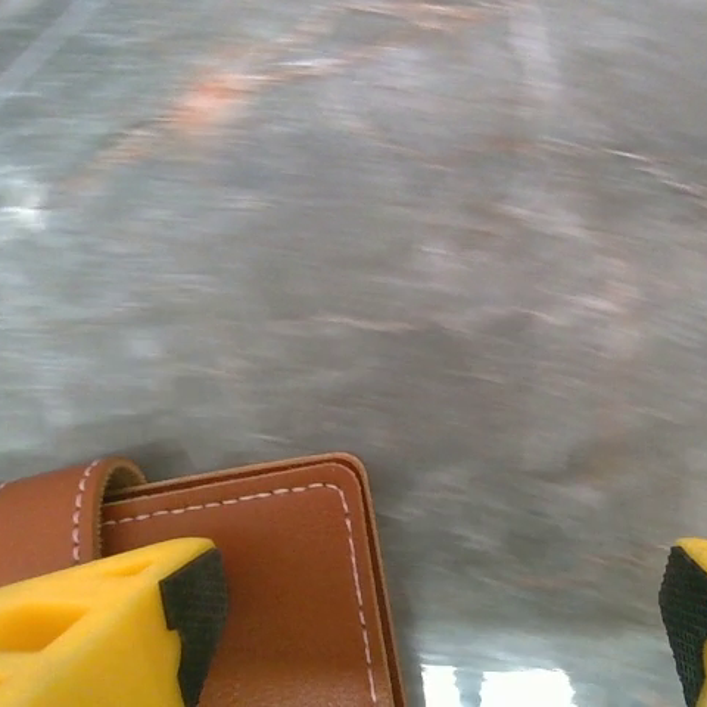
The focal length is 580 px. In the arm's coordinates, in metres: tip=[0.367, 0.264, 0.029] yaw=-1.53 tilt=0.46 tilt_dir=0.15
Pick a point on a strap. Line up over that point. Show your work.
Strap: at (49, 511)
Going straight down, the gripper lands at: (446, 537)
Gap right in the image ≈ -0.061 m
Gap up in the image ≈ 0.009 m
Image right, in the arm's axes = (cos(yaw), sin(yaw)) = (cos(-1.53), sin(-1.53)) = (0.041, -0.999)
Image up, in the arm's axes = (-sin(yaw), cos(yaw)) = (0.999, 0.041)
Move = gap right × image right + gap up × image up = -0.061 × (0.041, -0.999) + 0.009 × (0.999, 0.041) = (0.006, 0.061) m
Goal = tip + move = (0.367, 0.264) + (0.006, 0.061) = (0.373, 0.325) m
Distance to move = √(0.006² + 0.061²) = 0.061 m
Already lined up (within 0.02 m)? 0.061 ≥ 0.02, so no
